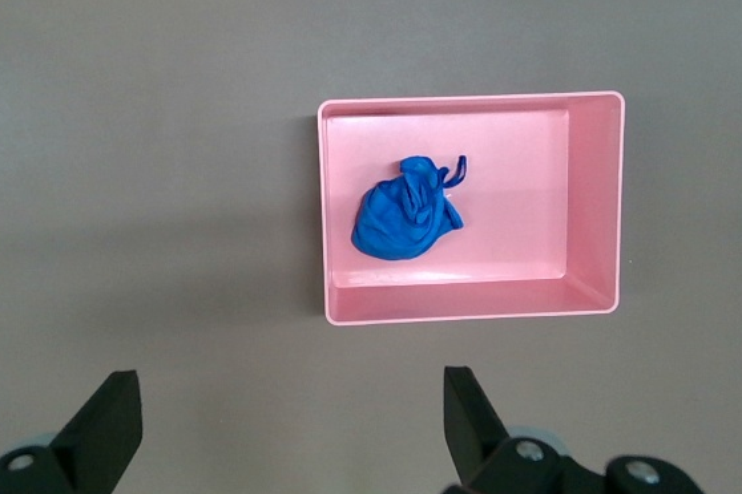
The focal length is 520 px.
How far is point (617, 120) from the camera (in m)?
0.54
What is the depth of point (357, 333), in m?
0.66
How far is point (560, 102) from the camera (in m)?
0.60
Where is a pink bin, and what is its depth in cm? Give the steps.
Location: (468, 311)
Opposite edges: (323, 213), (620, 204)
Size in the image = sqrt((620 - 323)**2 + (213 - 204)**2) = 297 px
Actual size ~ 33.4 cm
Depth = focal length * actual size / size in the image = 520 * 33.4 / 297 = 58.5 cm
